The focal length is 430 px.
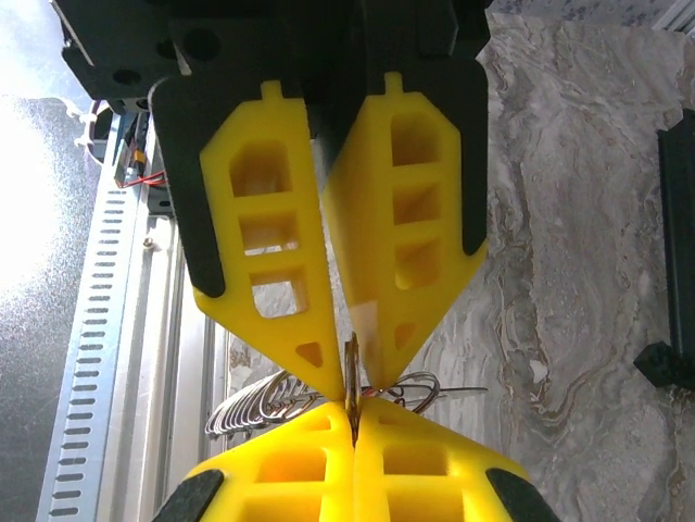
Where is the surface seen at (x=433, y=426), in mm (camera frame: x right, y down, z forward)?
(16, 30, 78)

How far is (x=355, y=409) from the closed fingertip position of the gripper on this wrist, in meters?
0.01

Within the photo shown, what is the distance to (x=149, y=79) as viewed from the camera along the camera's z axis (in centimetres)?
9.6

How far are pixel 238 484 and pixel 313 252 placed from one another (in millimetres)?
40

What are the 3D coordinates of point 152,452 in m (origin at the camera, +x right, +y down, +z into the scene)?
(-0.154, 0.150, 0.330)

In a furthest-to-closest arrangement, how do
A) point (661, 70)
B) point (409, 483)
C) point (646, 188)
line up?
1. point (661, 70)
2. point (646, 188)
3. point (409, 483)

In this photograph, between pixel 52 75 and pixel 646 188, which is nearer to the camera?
pixel 52 75

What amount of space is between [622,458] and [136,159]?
0.55 meters

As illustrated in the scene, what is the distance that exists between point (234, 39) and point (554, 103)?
1.975 feet

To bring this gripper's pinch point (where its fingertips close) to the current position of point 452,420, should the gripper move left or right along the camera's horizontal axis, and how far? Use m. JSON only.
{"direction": "right", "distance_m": 0.091}

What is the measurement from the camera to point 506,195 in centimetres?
49.0

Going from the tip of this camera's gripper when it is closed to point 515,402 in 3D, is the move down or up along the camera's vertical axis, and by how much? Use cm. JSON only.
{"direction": "down", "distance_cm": 9.6}

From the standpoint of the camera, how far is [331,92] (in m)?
0.10

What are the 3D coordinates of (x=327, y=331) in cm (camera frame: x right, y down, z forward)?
(-0.4, 1.4, 8.5)

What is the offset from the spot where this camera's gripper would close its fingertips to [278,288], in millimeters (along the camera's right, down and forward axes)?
(-68, -10, 311)

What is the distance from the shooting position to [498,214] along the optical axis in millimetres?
477

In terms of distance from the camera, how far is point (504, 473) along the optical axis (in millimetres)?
62

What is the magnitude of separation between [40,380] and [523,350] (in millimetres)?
427

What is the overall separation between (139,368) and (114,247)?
0.12m

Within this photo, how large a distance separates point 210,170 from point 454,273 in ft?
0.17

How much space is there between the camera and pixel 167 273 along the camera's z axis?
39.1 centimetres

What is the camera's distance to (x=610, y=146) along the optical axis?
1.810 ft

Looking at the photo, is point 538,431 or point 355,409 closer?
point 355,409

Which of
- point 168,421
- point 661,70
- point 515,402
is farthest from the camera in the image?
point 661,70

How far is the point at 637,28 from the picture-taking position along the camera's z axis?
2.204ft

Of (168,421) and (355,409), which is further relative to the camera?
(168,421)

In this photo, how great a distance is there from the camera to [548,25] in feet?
2.09
